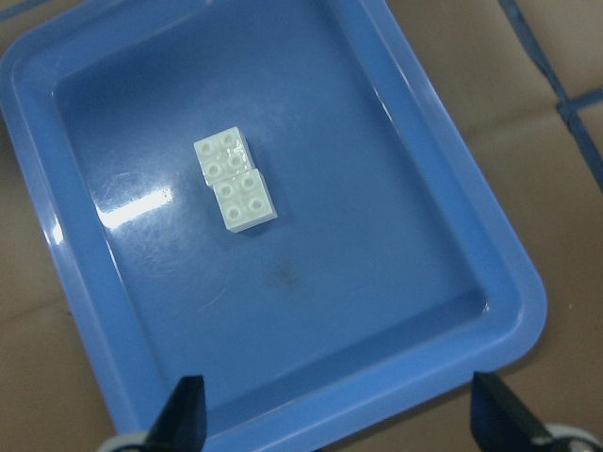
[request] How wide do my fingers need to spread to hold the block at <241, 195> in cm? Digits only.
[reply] 3.6
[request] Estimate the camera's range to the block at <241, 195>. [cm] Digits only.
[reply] 30.3
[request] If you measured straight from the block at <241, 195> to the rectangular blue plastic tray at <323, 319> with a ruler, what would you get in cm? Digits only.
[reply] 10.3
